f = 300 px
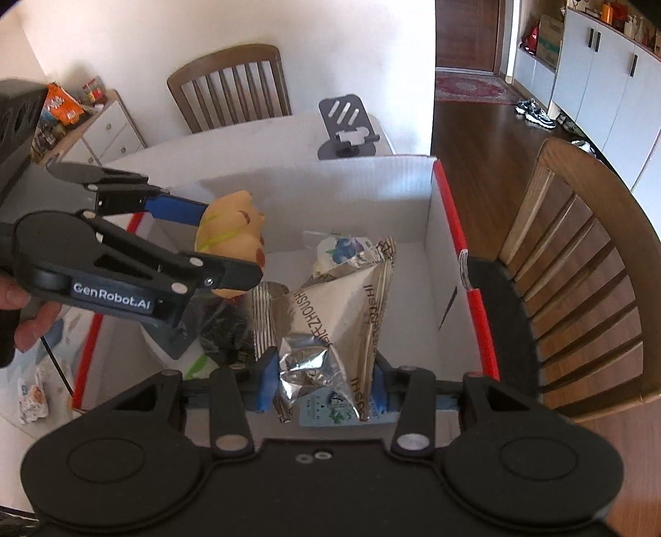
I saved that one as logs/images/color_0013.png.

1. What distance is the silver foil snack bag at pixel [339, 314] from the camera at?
The depth is 14.3 centimetres.
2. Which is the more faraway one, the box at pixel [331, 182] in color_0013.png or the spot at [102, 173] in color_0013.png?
It would be the box at pixel [331, 182] in color_0013.png.
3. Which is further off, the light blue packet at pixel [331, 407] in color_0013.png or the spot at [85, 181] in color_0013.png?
The light blue packet at pixel [331, 407] in color_0013.png is further.
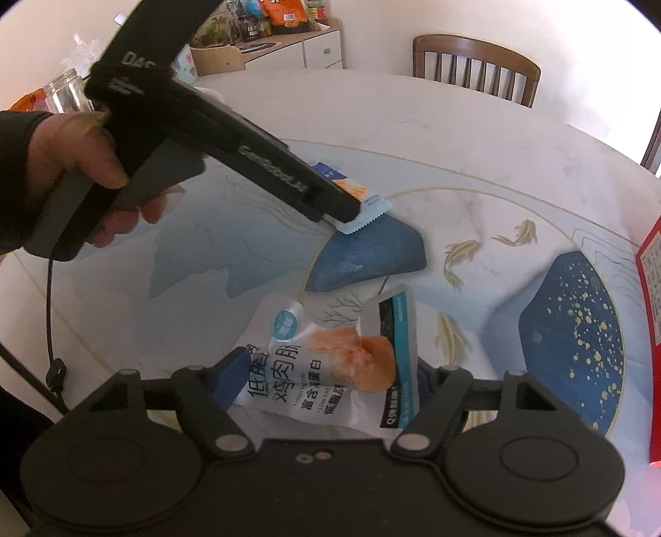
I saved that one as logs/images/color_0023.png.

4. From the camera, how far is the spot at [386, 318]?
12.8 centimetres, roughly.
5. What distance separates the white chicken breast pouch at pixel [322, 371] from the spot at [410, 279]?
~10.1 centimetres
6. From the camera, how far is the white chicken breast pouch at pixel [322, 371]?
Looks like 12.8 centimetres.
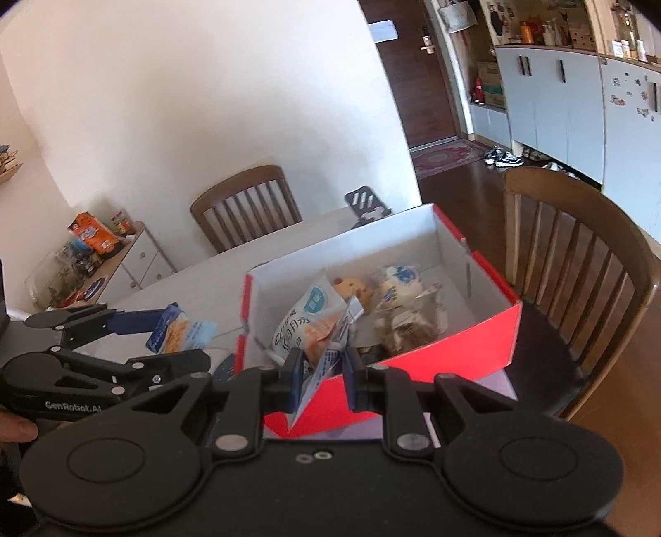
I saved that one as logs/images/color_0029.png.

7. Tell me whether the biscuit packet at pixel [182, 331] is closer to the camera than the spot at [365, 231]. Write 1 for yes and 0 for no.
1
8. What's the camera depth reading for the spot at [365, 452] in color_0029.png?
Its depth is about 5.6 centimetres.
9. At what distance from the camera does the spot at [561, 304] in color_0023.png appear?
Somewhere near 17.4 centimetres.
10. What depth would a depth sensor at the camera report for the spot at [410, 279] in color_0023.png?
Somewhere near 19.9 centimetres.
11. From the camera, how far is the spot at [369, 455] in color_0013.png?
5.2 centimetres, roughly.
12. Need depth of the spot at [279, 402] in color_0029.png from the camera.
Close to 9.5 centimetres.
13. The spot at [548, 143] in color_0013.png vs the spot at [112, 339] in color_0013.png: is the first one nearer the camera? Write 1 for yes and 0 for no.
0
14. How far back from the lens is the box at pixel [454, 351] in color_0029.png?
The camera is 25.3 centimetres from the box at pixel [454, 351] in color_0029.png.
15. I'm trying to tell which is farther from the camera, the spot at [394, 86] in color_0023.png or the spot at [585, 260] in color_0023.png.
The spot at [394, 86] in color_0023.png is the more distant one.
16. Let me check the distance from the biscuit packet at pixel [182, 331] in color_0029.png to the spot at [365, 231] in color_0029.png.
Around 29.1 centimetres, point to point.
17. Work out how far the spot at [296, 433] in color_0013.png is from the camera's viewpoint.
About 23.1 centimetres.
